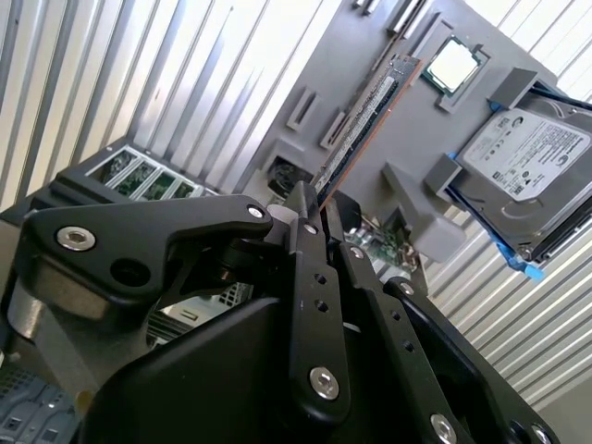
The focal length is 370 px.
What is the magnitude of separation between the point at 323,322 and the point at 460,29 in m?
0.327

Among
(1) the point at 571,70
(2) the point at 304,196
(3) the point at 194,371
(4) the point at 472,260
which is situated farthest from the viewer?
(4) the point at 472,260

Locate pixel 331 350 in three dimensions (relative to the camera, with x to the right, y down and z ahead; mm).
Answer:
(7, 25, 71)

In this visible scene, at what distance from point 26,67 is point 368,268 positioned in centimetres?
37.6

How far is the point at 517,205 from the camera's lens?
0.266 m

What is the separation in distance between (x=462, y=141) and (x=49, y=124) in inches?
15.92

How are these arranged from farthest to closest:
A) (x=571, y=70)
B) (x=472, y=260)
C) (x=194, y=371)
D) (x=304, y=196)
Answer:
1. (x=472, y=260)
2. (x=571, y=70)
3. (x=304, y=196)
4. (x=194, y=371)

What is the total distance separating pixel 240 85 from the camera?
337 millimetres

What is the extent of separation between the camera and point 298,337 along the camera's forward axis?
7.0 centimetres

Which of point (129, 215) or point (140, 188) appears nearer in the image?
point (129, 215)

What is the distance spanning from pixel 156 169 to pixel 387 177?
0.222 meters

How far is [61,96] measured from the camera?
1.121ft

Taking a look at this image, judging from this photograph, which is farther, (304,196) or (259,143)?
(259,143)

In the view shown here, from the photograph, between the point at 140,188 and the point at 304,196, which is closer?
the point at 304,196

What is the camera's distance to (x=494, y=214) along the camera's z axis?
282 mm

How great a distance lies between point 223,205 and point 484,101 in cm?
32.7

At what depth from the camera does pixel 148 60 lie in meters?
0.327

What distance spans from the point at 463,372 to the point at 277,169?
9.84 inches

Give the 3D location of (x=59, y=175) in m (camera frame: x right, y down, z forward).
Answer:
(-0.156, -0.031, 0.240)

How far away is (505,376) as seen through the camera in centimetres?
52.4

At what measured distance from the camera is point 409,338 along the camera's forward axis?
0.283ft

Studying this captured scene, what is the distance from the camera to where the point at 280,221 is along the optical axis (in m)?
0.120

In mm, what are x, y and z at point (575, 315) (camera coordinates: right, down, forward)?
(365, 123, 471)
